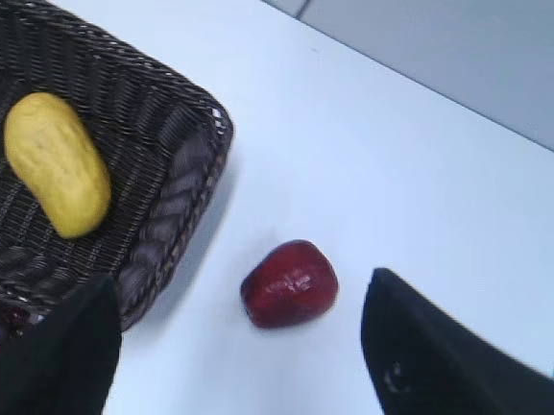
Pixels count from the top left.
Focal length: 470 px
(1) Would cropping away the left half of the photo leave the black basket at (160, 132) in it?
Solution: No
(2) To fix the centring error on the black basket at (160, 132), should the camera be rotated right or left?
Solution: Left
